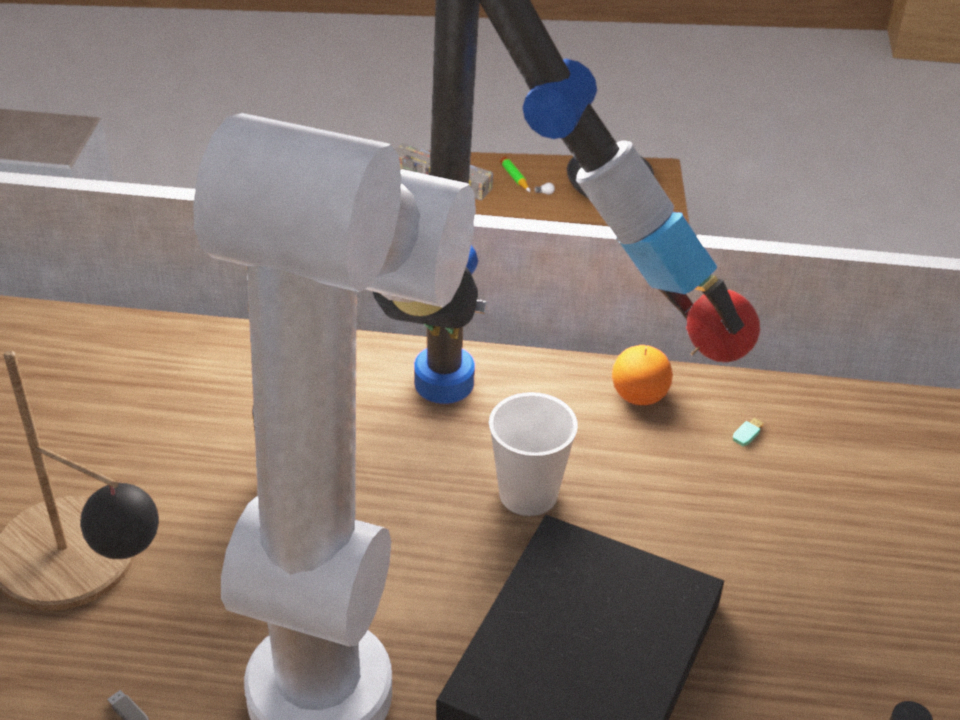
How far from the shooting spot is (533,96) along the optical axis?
1.25 metres

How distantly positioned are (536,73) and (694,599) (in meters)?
0.51

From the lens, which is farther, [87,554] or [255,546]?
[87,554]

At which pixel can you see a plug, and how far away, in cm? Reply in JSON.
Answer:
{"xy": [747, 432], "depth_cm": 151.7}

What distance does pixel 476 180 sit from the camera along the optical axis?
243.5 centimetres

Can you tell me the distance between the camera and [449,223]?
1079mm

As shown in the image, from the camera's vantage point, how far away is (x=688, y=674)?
4.231ft

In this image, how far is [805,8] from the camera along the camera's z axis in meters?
3.80

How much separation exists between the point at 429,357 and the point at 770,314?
0.42 m

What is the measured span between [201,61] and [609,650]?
2727 mm

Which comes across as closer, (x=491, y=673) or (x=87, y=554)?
(x=491, y=673)

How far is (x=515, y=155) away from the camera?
2561 millimetres

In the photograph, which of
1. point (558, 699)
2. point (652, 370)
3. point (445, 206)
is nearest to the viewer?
point (445, 206)

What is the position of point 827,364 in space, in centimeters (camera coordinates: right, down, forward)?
(42.3, 0.5, 168.9)

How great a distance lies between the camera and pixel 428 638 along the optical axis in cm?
131.6

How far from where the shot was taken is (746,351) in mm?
1345

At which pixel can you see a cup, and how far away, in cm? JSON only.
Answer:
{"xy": [531, 433], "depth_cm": 144.3}

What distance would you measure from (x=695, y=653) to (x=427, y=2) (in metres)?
2.84

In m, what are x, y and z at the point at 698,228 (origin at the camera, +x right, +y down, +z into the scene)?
(0.495, -0.298, 3.148)
